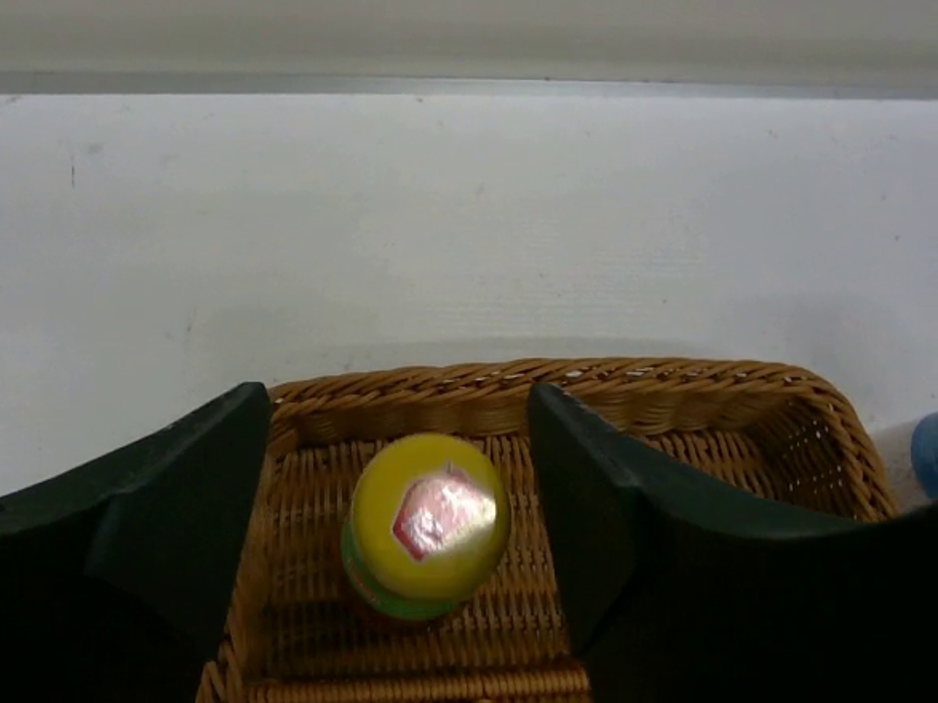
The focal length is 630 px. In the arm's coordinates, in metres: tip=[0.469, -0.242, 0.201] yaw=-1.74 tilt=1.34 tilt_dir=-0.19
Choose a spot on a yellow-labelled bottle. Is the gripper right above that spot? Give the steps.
Yellow-labelled bottle: at (424, 534)
Spot straight below the gripper: (372, 521)
Offset right in the picture ≈ 0.006 m
Offset up in the picture ≈ -0.034 m
Picture right, in the arm's axes = (cos(yaw), sin(yaw)) = (cos(-1.74), sin(-1.74)) = (-0.168, -0.986)
Picture up, in the arm's axes = (-sin(yaw), cos(yaw)) = (0.986, -0.168)
Move = offset right × picture right + offset up × picture up = 0.006 × (-0.168, -0.986) + (-0.034) × (0.986, -0.168) = (-0.035, 0.000) m
Goal = tip + move = (0.469, -0.242) + (-0.035, 0.000) = (0.434, -0.242) m
Distance to move = √((-0.035)² + 0.000²) = 0.035 m
Lined up (within 0.02 m)? 0.035 ≥ 0.02, so no
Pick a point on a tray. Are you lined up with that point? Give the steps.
Tray: at (769, 427)
Spot straight below the gripper: (372, 521)
Offset right in the picture ≈ 0.202 m
Offset up in the picture ≈ 0.044 m
Picture right, in the arm's axes = (cos(yaw), sin(yaw)) = (cos(-1.74), sin(-1.74)) = (-0.168, -0.986)
Picture up, in the arm's axes = (-sin(yaw), cos(yaw)) = (0.986, -0.168)
Move = offset right × picture right + offset up × picture up = 0.202 × (-0.168, -0.986) + 0.044 × (0.986, -0.168) = (0.009, -0.207) m
Goal = tip + move = (0.469, -0.242) + (0.009, -0.207) = (0.478, -0.449) m
Distance to move = √(0.009² + (-0.207)²) = 0.207 m
Lined up (within 0.02 m)? 0.207 ≥ 0.02, so no
